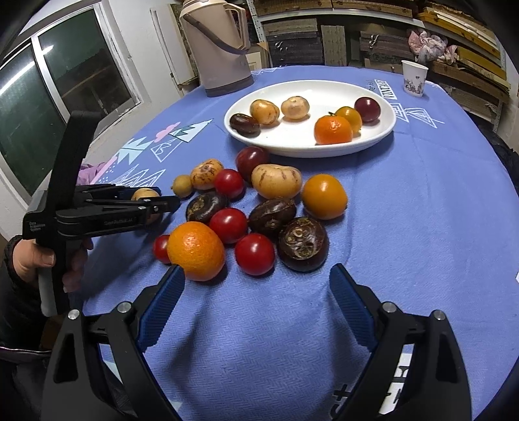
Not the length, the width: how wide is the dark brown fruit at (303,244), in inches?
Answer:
1.4 in.
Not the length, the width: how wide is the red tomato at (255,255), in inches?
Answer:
1.1 in.
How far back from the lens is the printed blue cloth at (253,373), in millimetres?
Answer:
101 mm.
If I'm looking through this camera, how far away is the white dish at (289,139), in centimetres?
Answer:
25.0 cm.
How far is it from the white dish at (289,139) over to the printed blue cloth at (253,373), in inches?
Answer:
10.1 in.
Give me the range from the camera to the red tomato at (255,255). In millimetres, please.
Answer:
138 mm.
